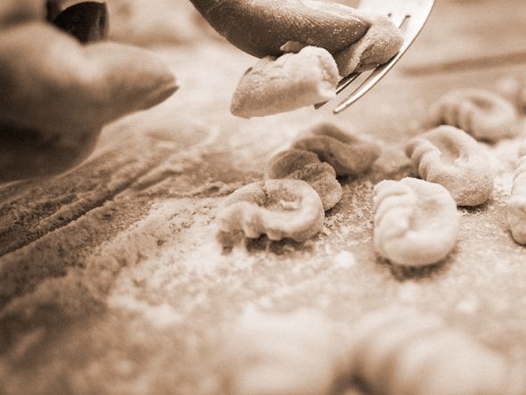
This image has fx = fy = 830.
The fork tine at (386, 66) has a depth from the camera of 26.8 centimetres.
